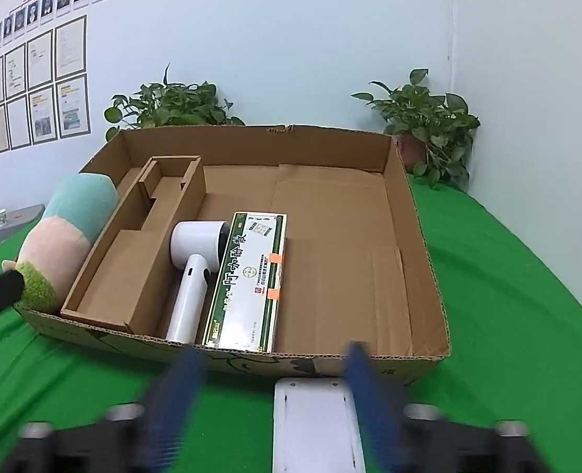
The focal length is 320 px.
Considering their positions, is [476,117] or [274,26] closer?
[476,117]

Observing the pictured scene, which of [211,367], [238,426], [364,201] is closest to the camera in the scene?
[238,426]

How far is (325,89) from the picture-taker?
1.171 m

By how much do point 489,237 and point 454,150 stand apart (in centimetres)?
43.0

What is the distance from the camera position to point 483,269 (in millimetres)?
473

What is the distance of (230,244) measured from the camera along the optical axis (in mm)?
342

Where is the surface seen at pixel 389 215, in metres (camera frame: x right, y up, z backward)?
(0.140, 0.032, -0.440)

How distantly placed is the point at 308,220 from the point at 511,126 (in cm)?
69.2

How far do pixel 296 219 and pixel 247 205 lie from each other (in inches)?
2.93

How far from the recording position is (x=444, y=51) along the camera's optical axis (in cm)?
102.6

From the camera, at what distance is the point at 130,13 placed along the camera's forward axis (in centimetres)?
106.1

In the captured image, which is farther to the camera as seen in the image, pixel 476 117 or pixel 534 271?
pixel 476 117

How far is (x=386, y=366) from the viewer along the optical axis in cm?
23.5

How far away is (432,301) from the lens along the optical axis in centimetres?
27.1

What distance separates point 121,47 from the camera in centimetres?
113.3

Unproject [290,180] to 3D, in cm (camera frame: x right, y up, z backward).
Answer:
(-0.1, 8.6, -48.7)

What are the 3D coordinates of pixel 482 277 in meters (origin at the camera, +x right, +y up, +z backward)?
(0.316, -0.060, -0.458)

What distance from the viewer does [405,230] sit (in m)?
0.370

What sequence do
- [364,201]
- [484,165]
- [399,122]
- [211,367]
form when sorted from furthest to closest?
[399,122] > [484,165] > [364,201] > [211,367]

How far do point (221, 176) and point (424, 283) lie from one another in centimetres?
34.3

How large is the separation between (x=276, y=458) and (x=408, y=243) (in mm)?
269

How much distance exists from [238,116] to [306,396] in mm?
1213

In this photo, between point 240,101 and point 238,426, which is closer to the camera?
point 238,426
